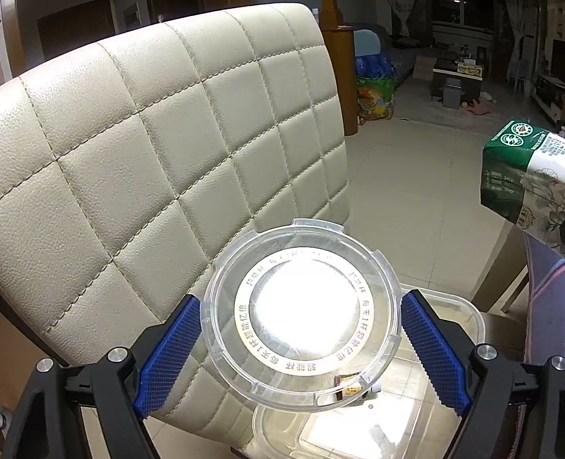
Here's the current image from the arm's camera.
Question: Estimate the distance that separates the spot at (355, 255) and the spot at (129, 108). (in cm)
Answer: About 15.5 cm.

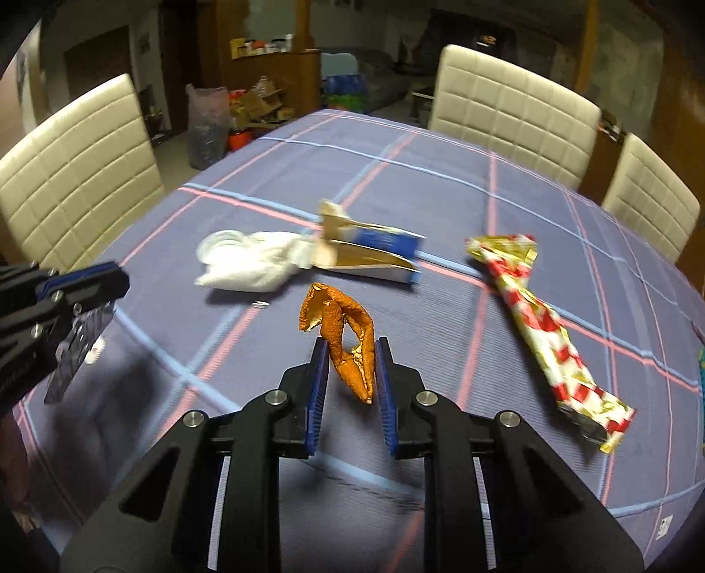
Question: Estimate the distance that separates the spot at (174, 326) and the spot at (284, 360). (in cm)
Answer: About 8.8 cm.

